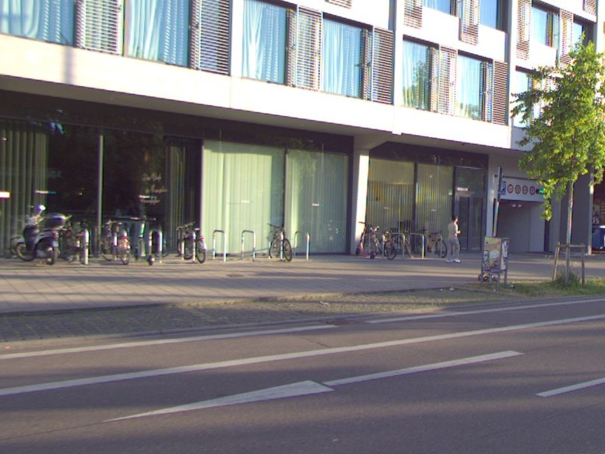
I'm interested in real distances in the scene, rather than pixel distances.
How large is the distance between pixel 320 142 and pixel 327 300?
34.4 ft

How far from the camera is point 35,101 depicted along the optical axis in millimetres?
17982

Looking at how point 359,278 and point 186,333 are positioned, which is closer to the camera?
point 186,333

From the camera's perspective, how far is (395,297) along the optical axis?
43.7 ft

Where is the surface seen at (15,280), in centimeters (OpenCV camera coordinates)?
(-549, 102, 1354)

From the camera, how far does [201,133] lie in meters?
20.2

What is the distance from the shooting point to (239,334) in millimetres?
9309

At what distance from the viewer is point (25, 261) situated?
16.8 metres

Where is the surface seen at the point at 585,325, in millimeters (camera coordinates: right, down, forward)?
(4644, 1569, 9764)

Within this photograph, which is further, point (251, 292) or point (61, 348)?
point (251, 292)

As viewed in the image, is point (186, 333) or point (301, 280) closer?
point (186, 333)

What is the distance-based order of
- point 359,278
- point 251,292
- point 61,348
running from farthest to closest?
point 359,278 > point 251,292 > point 61,348

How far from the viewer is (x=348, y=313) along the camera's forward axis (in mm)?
11280

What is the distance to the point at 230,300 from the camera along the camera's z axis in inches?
483

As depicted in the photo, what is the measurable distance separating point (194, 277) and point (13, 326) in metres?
5.46

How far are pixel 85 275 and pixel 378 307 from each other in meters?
6.59

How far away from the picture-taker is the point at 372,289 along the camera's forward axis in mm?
13917

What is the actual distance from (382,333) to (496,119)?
16.6 metres

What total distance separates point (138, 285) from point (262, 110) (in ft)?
23.3

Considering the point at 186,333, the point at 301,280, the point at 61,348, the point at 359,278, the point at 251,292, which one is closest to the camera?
the point at 61,348

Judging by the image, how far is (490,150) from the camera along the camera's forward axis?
85.5ft

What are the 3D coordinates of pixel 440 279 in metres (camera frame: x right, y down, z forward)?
(3.61, 1.31, 16.10)

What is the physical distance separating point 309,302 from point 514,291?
539cm
